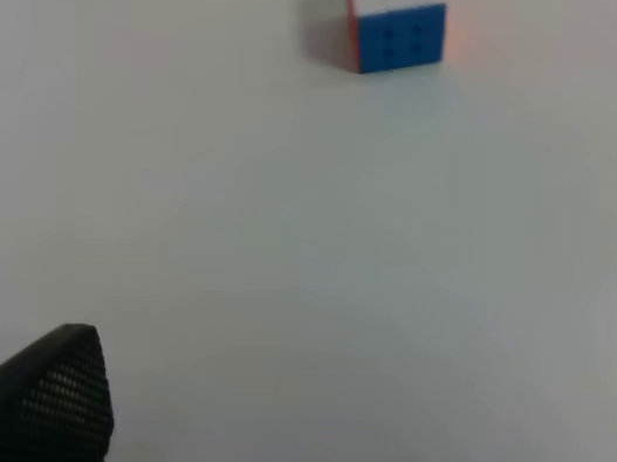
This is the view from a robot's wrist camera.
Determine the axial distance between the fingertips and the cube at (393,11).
Close to 12.8 in.
